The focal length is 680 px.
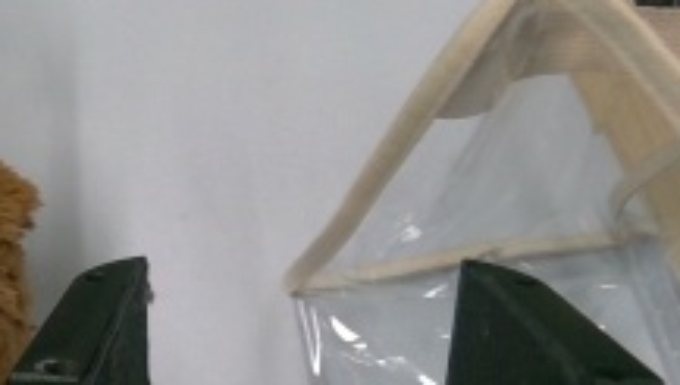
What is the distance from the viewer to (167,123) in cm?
40.5

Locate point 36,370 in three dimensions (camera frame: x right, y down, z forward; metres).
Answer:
(-0.031, 0.018, 0.064)

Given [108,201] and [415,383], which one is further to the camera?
[108,201]

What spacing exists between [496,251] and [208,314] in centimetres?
15.7

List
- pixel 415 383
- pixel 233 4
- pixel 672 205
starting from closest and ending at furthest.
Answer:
pixel 415 383, pixel 672 205, pixel 233 4

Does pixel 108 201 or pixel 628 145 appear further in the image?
pixel 628 145

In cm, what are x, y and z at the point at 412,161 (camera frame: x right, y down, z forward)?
(4.0, -1.7, 41.0)

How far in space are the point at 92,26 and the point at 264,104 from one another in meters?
0.13

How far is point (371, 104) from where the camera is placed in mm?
432

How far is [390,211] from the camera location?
38.7 centimetres

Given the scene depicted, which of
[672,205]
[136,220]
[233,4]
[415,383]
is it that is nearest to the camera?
[415,383]

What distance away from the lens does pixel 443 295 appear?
359 millimetres

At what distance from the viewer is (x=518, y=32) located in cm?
21.2

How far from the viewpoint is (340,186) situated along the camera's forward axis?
39.3cm

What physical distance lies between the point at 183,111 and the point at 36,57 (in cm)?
10.6

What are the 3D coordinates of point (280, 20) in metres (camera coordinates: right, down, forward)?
(-0.041, -0.113, 0.464)

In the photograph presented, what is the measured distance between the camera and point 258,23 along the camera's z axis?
18.12 inches

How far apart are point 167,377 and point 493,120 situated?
0.25 meters

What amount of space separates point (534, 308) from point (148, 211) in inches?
12.16

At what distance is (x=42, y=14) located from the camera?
443 millimetres

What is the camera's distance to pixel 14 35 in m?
0.43

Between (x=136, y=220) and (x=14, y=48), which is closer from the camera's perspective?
(x=136, y=220)

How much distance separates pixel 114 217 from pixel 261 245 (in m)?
0.08
